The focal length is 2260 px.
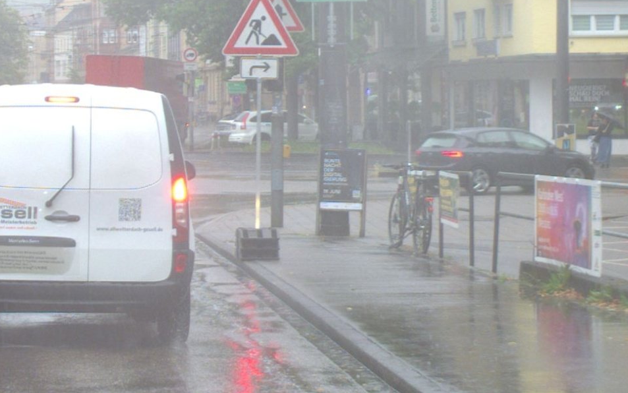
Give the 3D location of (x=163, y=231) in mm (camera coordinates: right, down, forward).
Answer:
(-989, 232, 14874)

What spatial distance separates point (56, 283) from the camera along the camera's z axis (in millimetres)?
14743

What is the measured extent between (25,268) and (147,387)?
1120mm

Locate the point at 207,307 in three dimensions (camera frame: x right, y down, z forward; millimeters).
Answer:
(-705, 728, 14887)

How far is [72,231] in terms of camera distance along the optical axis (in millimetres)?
14786

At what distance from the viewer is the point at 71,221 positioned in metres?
14.7

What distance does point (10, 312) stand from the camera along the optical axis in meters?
14.8

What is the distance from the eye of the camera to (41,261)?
14725 mm

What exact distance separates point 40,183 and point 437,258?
17972 millimetres

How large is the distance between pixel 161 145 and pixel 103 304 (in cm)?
112

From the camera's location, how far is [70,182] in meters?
14.8

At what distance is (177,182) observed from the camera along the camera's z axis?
14.9 metres

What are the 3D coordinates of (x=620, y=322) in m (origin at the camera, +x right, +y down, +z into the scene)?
(2.44, 1.00, 18.07)

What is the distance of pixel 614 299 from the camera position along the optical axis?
1808cm

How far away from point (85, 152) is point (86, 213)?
1.31 feet

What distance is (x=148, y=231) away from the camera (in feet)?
48.7
